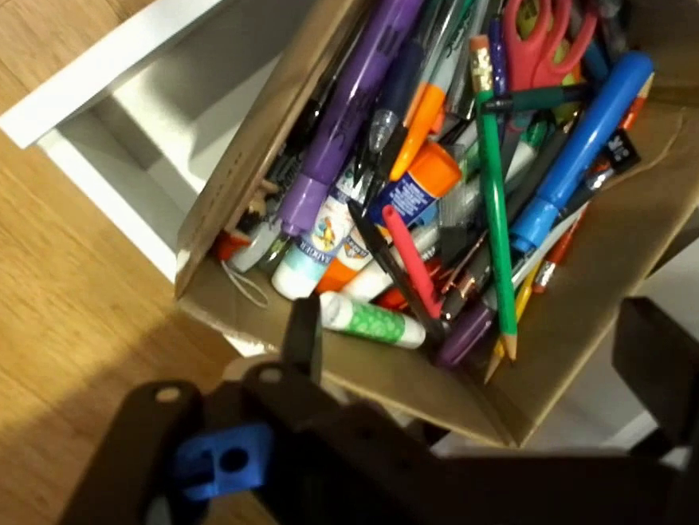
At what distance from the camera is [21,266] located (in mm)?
749

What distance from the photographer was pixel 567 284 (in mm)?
333

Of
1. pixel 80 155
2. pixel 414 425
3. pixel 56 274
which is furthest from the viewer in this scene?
pixel 56 274

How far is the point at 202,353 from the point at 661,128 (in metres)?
0.68

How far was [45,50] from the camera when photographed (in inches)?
26.72

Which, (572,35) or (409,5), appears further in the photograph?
(572,35)

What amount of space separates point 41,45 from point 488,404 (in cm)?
64.2

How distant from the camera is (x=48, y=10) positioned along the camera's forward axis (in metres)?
0.67

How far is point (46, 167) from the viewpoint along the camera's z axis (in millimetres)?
719

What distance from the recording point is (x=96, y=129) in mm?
379

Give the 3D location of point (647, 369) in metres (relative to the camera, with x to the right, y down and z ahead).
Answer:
(0.074, 0.027, 0.144)

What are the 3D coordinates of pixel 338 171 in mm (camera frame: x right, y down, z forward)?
(-5, -43, 272)

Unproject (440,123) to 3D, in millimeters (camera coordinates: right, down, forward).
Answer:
(47, -72, 301)

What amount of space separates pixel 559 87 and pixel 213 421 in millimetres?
260

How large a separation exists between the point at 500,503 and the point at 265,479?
0.05m

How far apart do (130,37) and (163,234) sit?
10.8 centimetres

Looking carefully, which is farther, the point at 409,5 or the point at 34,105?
the point at 34,105

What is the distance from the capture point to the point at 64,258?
2.490 ft

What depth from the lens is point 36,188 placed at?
72.3cm

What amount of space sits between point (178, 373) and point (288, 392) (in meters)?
0.79

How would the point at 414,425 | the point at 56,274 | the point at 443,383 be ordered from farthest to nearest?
the point at 56,274
the point at 414,425
the point at 443,383

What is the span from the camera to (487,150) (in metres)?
0.29

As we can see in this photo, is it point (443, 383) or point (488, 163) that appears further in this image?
point (443, 383)
